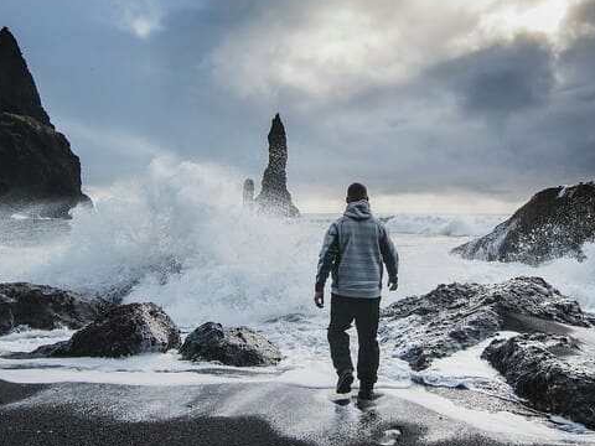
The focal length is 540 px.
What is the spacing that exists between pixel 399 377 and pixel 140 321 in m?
3.73

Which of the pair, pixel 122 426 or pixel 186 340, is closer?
pixel 122 426

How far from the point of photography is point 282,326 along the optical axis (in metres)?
10.6

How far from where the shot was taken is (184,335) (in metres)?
10.2

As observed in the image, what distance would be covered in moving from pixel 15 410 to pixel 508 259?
17.1 meters

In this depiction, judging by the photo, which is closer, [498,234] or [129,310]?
[129,310]

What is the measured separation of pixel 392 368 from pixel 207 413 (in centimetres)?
259

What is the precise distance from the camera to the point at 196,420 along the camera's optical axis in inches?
191

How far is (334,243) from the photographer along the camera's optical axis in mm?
5879

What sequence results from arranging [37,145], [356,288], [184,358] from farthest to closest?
[37,145] > [184,358] > [356,288]

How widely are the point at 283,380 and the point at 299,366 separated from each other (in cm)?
100

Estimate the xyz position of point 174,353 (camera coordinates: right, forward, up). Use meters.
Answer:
(-1.63, 7.84, -1.75)

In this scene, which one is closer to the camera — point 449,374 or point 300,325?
point 449,374

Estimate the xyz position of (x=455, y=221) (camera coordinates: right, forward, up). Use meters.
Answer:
(17.36, 57.61, 0.19)

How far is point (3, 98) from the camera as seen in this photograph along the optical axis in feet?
272

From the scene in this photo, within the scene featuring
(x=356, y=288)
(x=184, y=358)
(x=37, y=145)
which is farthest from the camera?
(x=37, y=145)

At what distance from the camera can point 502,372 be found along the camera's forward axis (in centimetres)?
610

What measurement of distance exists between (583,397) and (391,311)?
574cm

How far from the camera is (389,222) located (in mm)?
68353

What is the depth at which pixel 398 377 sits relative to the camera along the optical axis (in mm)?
6357

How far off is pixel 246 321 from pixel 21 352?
4.25 m

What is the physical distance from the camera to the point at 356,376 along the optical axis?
642 centimetres

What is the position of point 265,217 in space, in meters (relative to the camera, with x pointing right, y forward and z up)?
(-0.91, 17.35, 0.21)
